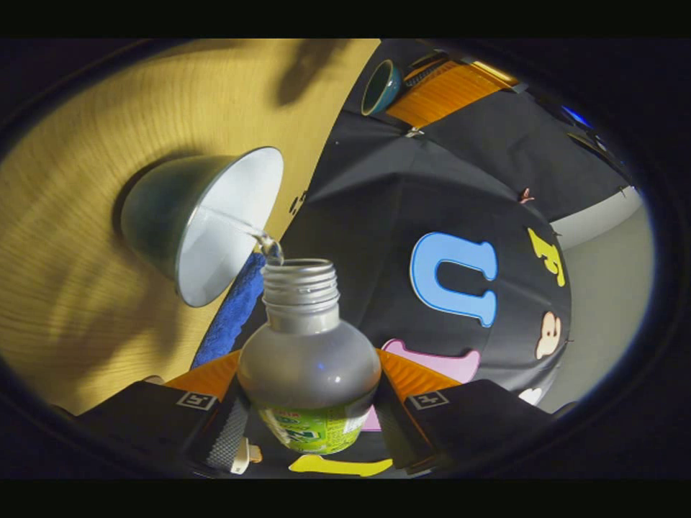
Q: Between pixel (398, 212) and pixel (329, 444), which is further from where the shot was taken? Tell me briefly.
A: I'd go with pixel (398, 212).
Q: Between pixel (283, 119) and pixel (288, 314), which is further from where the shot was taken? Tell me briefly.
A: I'd go with pixel (283, 119).
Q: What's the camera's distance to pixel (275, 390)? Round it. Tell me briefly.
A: That's 8 cm.
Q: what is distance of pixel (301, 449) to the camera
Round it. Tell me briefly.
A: Depth: 9 cm.
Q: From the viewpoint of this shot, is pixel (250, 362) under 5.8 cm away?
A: No
